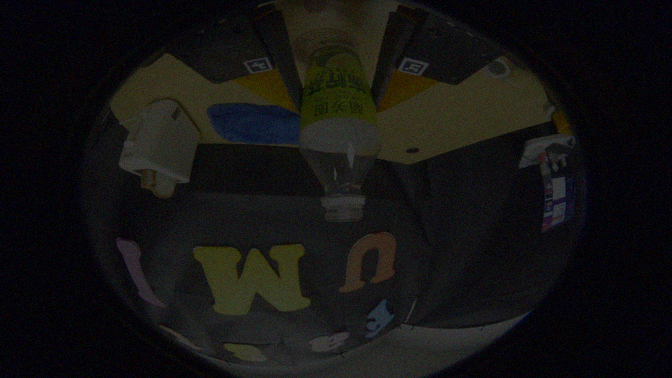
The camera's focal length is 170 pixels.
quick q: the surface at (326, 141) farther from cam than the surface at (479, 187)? No.
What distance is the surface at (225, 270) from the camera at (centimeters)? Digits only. 36.9
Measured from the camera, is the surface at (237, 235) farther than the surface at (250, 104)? Yes.
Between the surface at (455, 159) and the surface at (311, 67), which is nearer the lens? surface at (311, 67)
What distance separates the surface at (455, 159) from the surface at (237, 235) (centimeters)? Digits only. 106.8
